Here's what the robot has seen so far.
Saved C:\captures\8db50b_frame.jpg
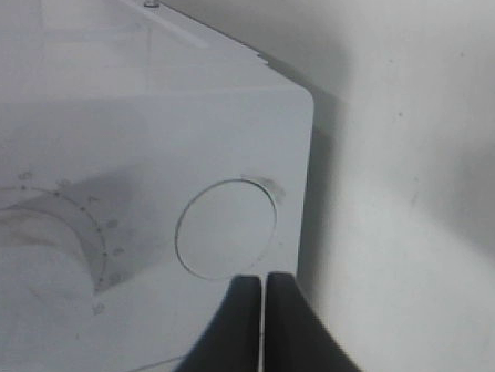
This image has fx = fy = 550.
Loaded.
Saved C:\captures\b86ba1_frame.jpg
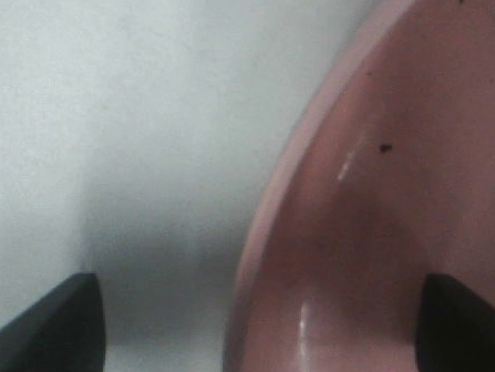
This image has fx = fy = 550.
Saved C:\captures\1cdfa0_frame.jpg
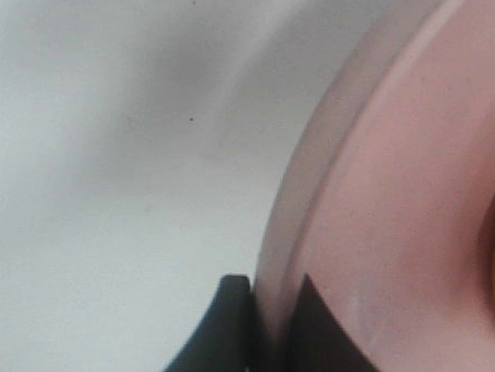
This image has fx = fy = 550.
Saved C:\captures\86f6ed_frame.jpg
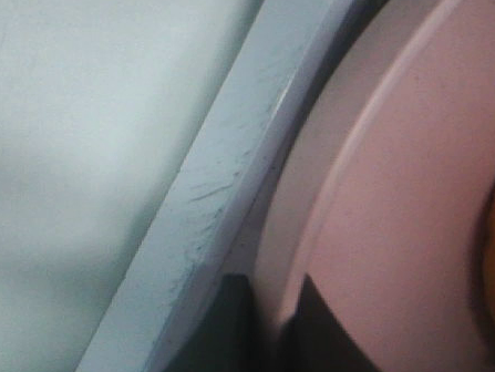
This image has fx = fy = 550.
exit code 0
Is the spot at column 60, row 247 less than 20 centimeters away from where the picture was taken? Yes
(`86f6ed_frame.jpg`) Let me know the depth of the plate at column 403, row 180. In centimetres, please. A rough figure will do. 12
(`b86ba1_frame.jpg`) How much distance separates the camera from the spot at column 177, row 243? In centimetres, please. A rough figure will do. 12
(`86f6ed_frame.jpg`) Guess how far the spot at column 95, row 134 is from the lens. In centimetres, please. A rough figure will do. 16
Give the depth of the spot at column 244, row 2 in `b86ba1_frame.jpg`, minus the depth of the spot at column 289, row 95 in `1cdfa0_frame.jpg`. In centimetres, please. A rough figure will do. -12
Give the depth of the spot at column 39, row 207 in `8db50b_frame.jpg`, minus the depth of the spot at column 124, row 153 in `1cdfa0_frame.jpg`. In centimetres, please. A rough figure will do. -6
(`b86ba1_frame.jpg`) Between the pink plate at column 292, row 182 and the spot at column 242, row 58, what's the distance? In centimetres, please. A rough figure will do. 3
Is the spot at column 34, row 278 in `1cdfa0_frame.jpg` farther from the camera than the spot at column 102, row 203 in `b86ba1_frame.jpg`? Yes
